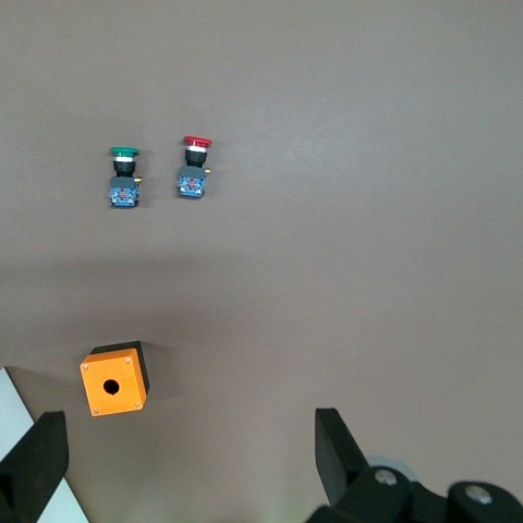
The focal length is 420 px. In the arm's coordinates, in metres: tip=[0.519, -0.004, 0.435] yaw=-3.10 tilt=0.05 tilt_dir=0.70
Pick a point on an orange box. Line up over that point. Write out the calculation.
Orange box: at (113, 371)
Where the gripper would land: (222, 258)
Offset right in the image ~ -0.146 m
Offset up in the image ~ -0.144 m
Image right, in the arm's axes = (cos(yaw), sin(yaw)) = (cos(-3.10), sin(-3.10)) = (-0.999, -0.042)
Image up, in the arm's axes = (-sin(yaw), cos(yaw)) = (0.042, -0.999)
Move = offset right * image right + offset up * image up = -0.146 * (-0.999, -0.042) + (-0.144) * (0.042, -0.999) = (0.140, 0.150) m
Target = tip + move = (0.519, -0.004) + (0.140, 0.150) = (0.659, 0.146) m
Distance to move = sqrt(0.140**2 + 0.150**2) = 0.205 m
Lined up already (within 0.02 m)? 0.205 >= 0.02, so no
